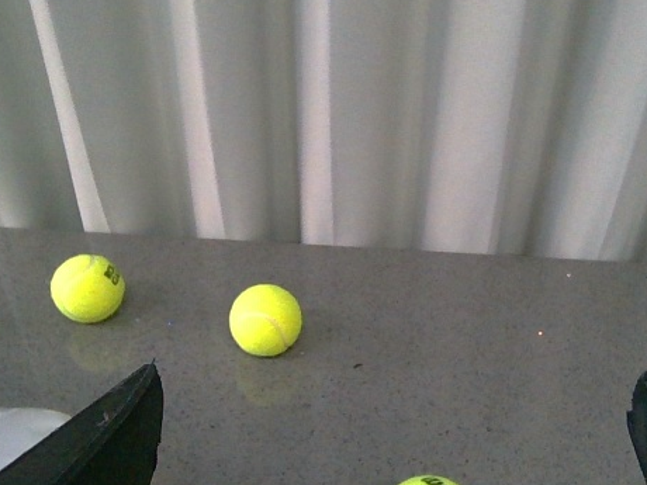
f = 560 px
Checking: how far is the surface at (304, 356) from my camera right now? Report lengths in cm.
53.1

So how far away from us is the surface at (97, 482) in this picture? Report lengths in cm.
7.9

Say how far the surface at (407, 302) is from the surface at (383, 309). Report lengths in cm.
3.0

